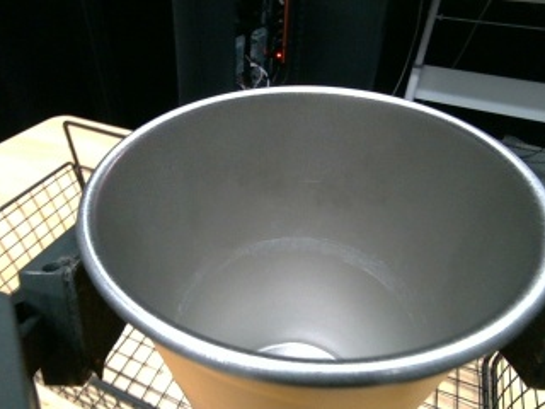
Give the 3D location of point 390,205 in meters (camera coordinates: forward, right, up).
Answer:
(0.108, 0.034, 0.000)

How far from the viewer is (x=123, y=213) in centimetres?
7.9

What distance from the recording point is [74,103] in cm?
127.8

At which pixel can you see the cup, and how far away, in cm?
(321, 247), 13.2 cm

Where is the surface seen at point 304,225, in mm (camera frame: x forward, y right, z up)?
(130, 11, -7)

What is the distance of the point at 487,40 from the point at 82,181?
1784mm

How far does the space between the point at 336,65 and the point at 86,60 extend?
3.203ft

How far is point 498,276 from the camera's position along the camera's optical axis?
0.074m

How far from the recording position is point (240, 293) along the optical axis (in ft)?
0.429

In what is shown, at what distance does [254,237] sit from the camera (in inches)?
5.01

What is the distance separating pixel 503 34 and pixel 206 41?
122.2cm

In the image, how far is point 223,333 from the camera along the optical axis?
0.415ft

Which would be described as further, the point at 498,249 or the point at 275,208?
the point at 275,208

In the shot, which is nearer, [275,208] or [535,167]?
[275,208]

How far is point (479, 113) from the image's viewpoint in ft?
6.161

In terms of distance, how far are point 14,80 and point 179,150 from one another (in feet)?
4.098

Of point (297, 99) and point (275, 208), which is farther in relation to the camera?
point (275, 208)

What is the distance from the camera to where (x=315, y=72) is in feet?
5.645
